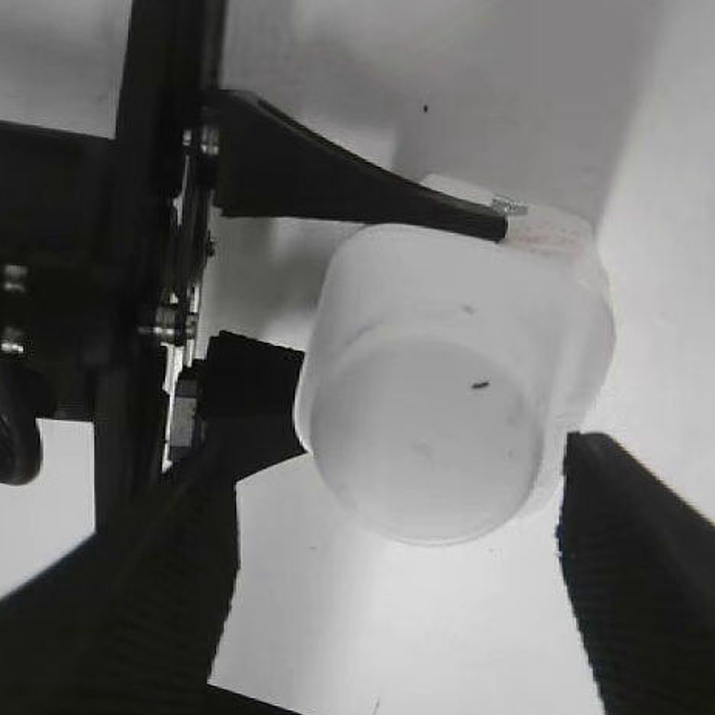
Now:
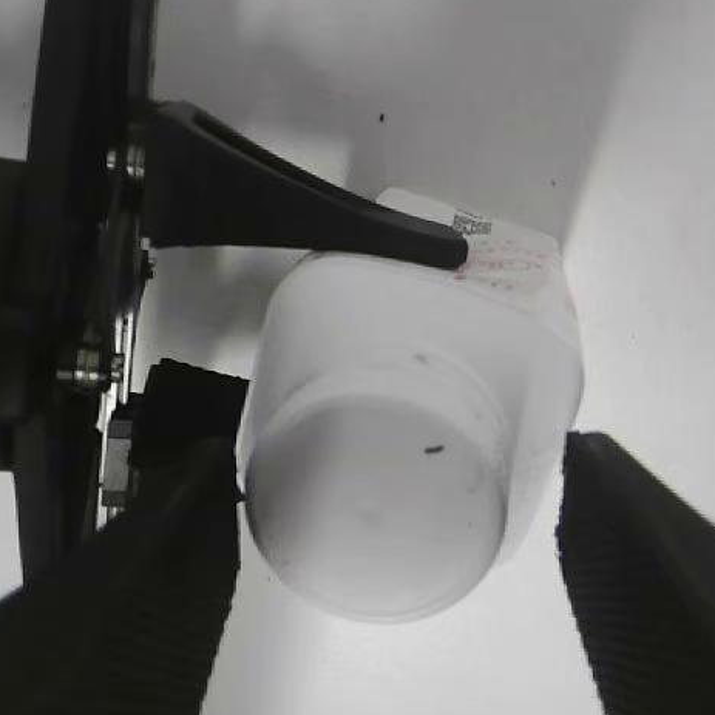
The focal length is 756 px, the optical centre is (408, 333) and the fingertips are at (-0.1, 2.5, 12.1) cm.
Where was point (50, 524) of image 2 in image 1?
[123, 472]
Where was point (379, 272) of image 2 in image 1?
[428, 237]
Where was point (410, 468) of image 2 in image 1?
[457, 403]
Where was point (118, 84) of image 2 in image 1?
[193, 73]
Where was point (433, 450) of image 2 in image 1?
[479, 385]
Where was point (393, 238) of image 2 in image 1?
[438, 213]
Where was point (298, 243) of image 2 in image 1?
[352, 217]
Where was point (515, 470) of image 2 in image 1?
[550, 415]
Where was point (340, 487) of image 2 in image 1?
[394, 420]
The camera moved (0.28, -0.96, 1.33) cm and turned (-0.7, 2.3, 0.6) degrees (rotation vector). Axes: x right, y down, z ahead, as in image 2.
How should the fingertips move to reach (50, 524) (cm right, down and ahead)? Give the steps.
In image 1: (123, 472)
Lens distortion: small
With the camera's turn undone = (123, 472) rotated by (0.7, -2.3, -0.6) degrees = (90, 468)
Parallax in y = 468 - 524 = -56 px
Pixels from centre = 468 - 333 = 135 px
Depth = (focal length * move down - pixels from centre * move ahead) / parallax = (756 * (-0.96) - 135 * 1.33) / (-56) = (-725.76 - 179.55) / (-56) = -905.31 / (-56) = 16.2 cm
Right of the camera = (x - centre x) * depth / focal length = (50 - 408) * 16.2 / 756 = -7.7 cm
Down from the camera = (y - centre y) * depth / focal length = (524 - 333) * 16.2 / 756 = 4.1 cm
From the fingertips = (right, down, depth) - fingertips = (-7.7, 4.1, 16.2) - (-0.1, 2.5, 12.1) = (-7.6, 1.6, 4.1) cm
Between the fingers? no
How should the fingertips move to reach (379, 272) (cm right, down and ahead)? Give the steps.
In image 1: (428, 237)
Lens distortion: small
With the camera's turn undone = (428, 237) rotated by (0.7, -2.3, -0.6) degrees = (397, 228)
Parallax in y = 228 - 272 = -44 px
Pixels from centre = 228 - 333 = -105 px
Depth = (focal length * move down - pixels from centre * move ahead) / parallax = (756 * (-0.96) - (-105) * 1.33) / (-44) = (-725.76 - (-139.65)) / (-44) = -586.11 / (-44) = 13.3 cm
Right of the camera = (x - centre x) * depth / focal length = (379 - 408) * 13.3 / 756 = -0.5 cm
Down from the camera = (y - centre y) * depth / focal length = (272 - 333) * 13.3 / 756 = -1.1 cm
From the fingertips = (right, down, depth) - fingertips = (-0.5, -1.1, 13.3) - (-0.1, 2.5, 12.1) = (-0.4, -3.6, 1.2) cm
Between the fingers? no
